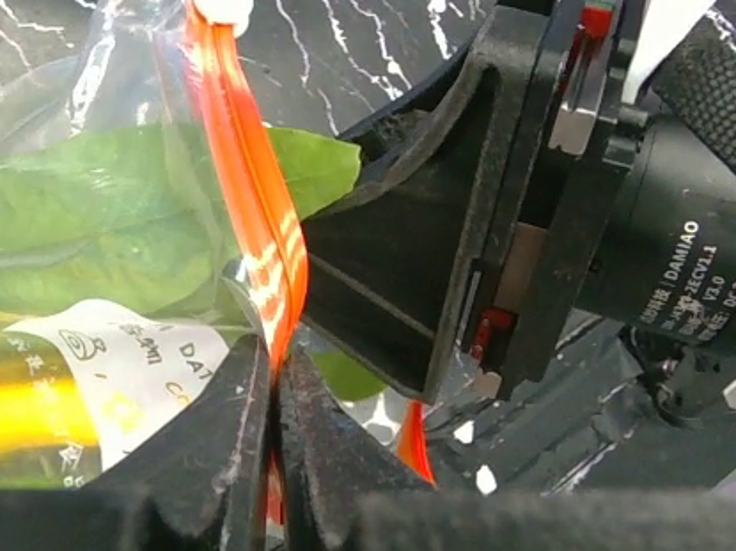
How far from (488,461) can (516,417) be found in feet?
0.103

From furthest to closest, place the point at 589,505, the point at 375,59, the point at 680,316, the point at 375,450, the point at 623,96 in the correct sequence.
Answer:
1. the point at 375,59
2. the point at 680,316
3. the point at 623,96
4. the point at 375,450
5. the point at 589,505

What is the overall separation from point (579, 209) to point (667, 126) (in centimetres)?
3.1

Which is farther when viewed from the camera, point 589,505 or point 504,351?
point 504,351

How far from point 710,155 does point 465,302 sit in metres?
0.060

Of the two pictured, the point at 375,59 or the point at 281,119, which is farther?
the point at 375,59

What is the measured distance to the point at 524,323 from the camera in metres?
0.181

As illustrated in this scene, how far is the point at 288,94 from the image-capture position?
41.4 cm

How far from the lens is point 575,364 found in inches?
18.65

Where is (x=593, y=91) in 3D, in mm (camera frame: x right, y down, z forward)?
(41, -34, 147)

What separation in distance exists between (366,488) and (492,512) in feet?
0.160

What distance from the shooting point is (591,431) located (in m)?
0.470

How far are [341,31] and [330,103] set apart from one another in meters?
0.045

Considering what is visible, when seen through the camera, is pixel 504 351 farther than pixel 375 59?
No

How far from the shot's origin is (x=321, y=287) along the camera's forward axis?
0.672 ft

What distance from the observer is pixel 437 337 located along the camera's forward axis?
0.616 ft

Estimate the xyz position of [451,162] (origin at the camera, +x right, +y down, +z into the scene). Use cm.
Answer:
(1.7, -2.4, 16.6)

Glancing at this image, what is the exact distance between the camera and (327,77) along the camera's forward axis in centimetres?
42.7

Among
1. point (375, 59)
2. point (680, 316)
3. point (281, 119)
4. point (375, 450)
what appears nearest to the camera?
point (375, 450)

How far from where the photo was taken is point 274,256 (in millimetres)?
132

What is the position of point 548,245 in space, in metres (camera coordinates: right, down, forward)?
(0.037, -0.006, 0.166)

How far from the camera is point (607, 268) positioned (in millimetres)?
179

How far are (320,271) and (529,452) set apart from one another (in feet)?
0.937
